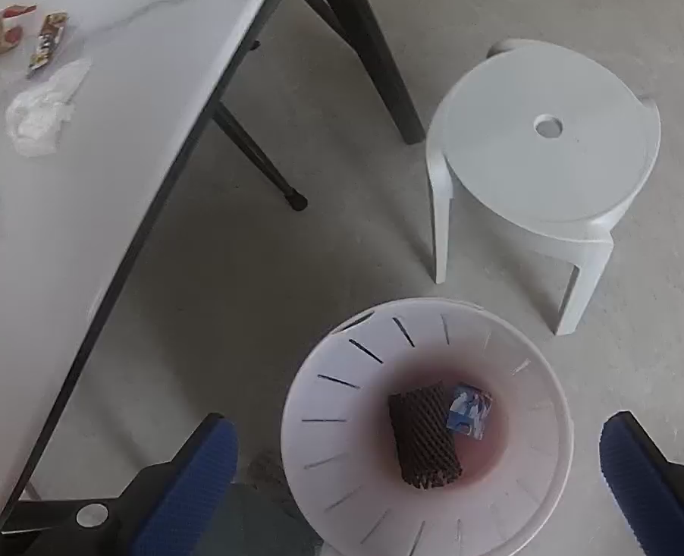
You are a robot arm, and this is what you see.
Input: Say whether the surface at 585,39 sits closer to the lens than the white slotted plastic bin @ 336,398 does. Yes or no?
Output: no
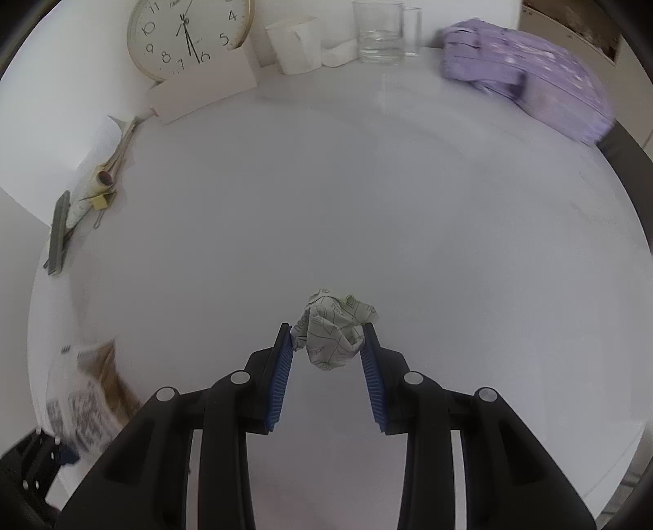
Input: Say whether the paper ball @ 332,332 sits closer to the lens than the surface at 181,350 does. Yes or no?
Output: yes
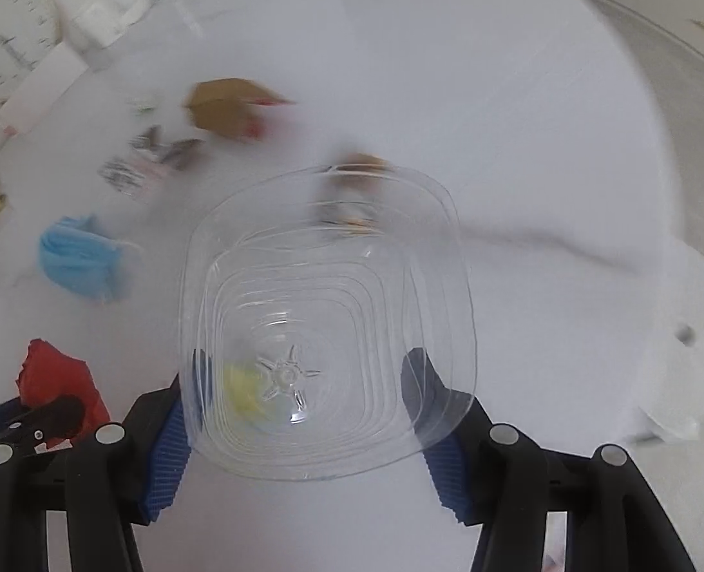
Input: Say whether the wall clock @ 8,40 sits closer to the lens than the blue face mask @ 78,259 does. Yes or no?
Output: no
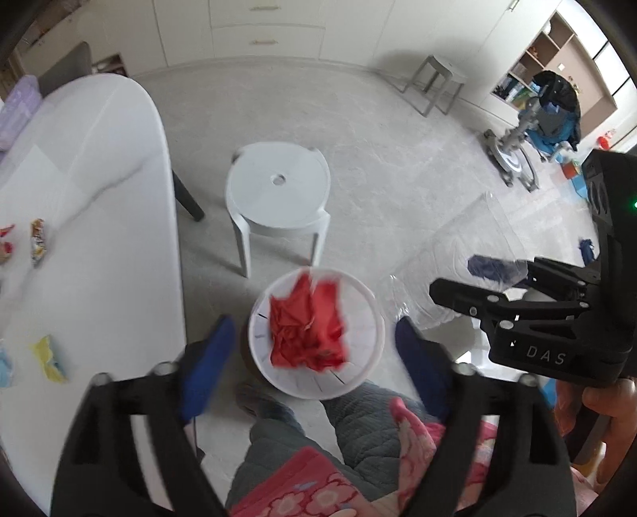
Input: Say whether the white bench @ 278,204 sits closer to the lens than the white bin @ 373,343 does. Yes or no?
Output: no
